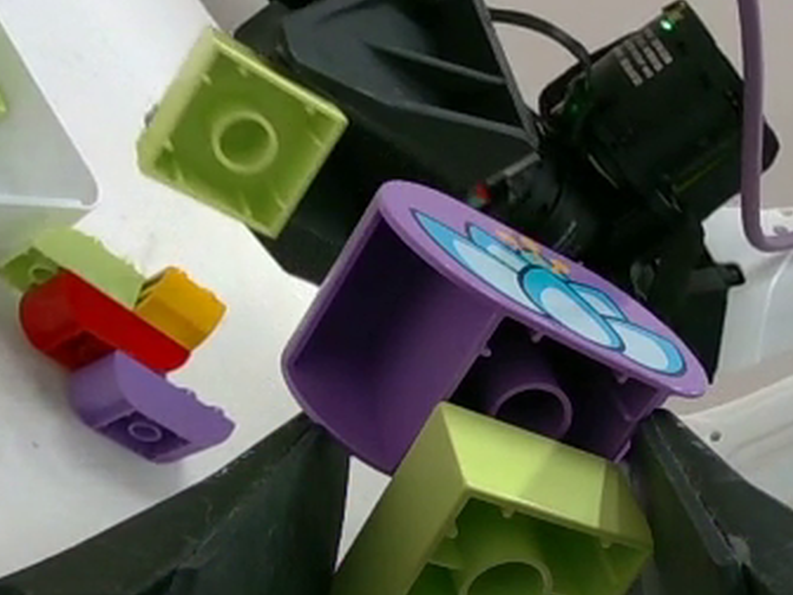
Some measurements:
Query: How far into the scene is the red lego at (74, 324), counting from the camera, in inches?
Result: About 14.2in
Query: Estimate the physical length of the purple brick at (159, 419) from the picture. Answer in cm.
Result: About 6.0cm
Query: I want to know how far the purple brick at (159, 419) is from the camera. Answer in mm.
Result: About 376mm
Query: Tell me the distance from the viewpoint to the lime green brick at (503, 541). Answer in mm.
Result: About 121mm
